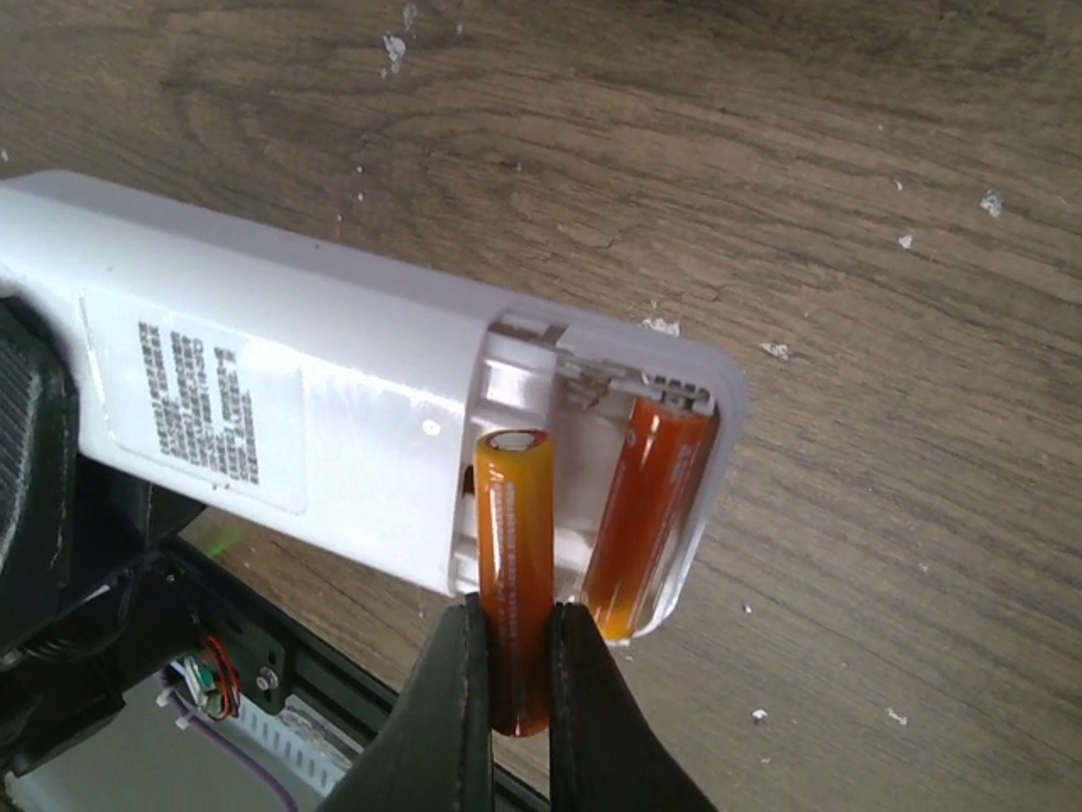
How far is the thin orange cylindrical battery at (513, 460) from where the picture was taken?
Options: 5 cm | 12 cm | 4 cm | 8 cm
8 cm
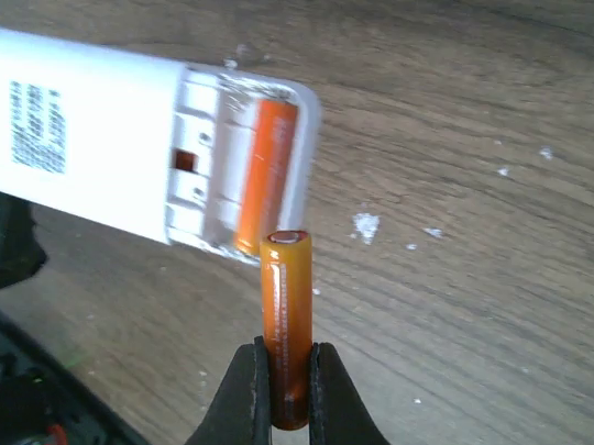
How far is the printed label from where the picture was taken?
Options: 8 cm | 13 cm
13 cm
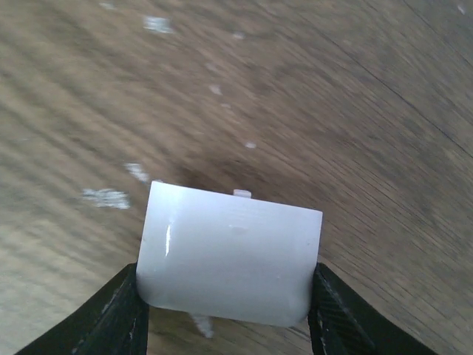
How far is the plain white cover from where the picture was taken?
Options: 16 cm | 4 cm | 29 cm | 8 cm
8 cm
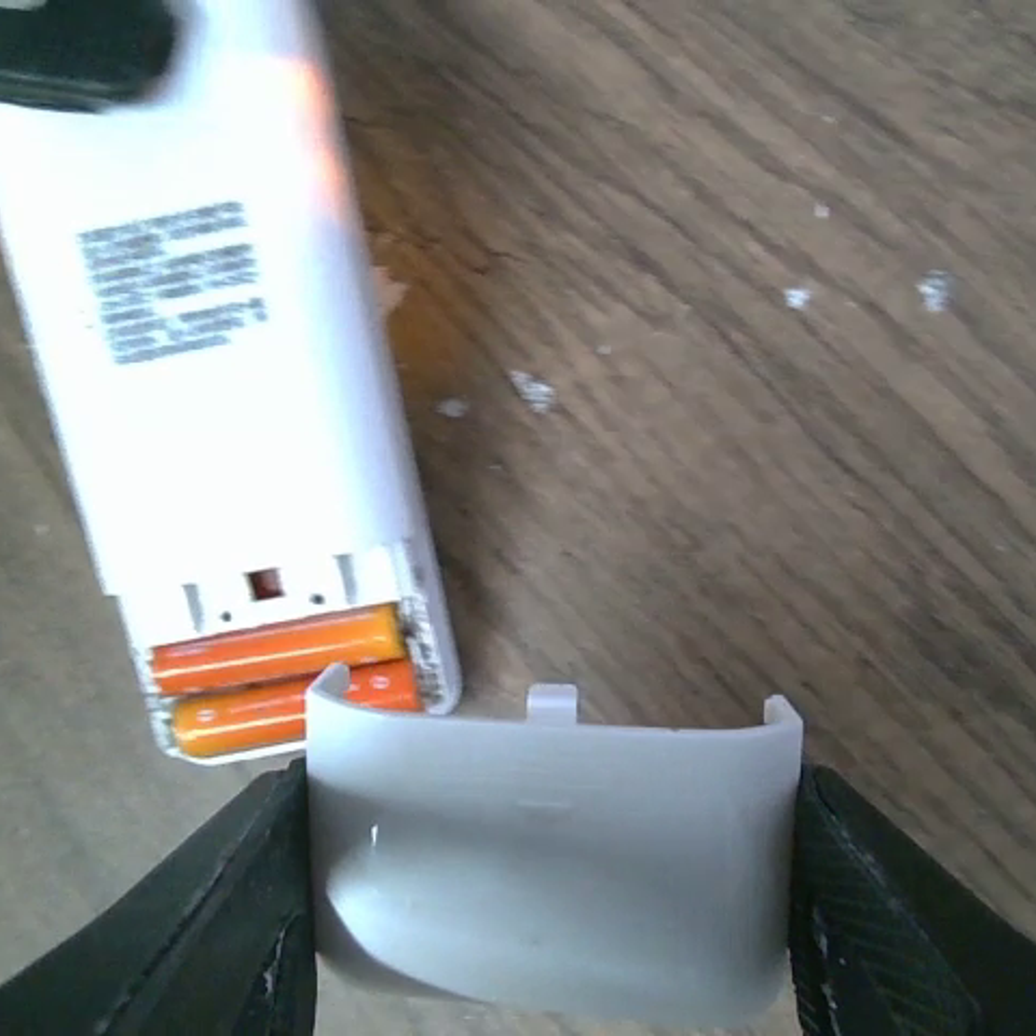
How far is the printed label at (175, 279) from where the picture was taken?
Options: 23 cm | 7 cm | 13 cm | 4 cm
13 cm
